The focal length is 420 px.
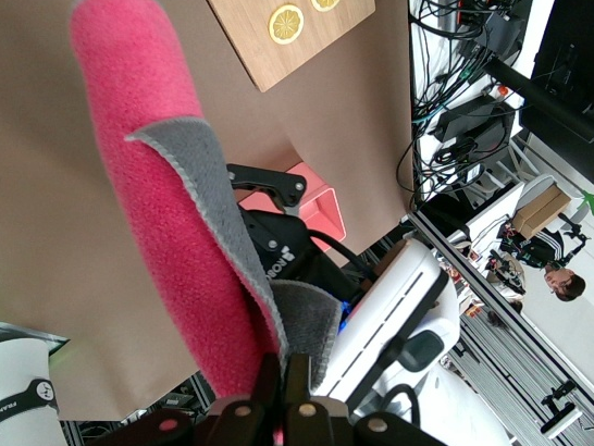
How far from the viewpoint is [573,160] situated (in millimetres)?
1087

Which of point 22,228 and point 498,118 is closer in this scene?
point 22,228

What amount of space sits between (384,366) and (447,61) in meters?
0.882

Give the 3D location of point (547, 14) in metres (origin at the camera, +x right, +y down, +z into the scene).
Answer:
(0.637, -0.529, 1.033)

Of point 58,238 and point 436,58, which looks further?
point 436,58

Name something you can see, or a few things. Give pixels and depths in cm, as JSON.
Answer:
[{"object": "cloth", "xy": [147, 116], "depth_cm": 17.5}]

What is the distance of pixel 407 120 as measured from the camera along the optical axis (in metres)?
1.046

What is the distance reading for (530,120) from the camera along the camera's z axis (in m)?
1.184

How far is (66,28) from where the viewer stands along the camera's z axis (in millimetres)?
496

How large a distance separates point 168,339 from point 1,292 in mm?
528

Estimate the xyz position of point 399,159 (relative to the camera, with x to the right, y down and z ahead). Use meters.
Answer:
(0.289, -0.179, 1.173)

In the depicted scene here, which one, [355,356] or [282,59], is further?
[282,59]

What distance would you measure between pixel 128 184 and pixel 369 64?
742mm

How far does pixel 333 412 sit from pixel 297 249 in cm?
17.1

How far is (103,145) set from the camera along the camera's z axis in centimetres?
18.0

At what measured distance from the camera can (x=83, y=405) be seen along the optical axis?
1.202 m

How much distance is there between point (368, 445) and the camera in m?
0.105

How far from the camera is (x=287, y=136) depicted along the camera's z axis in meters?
0.844
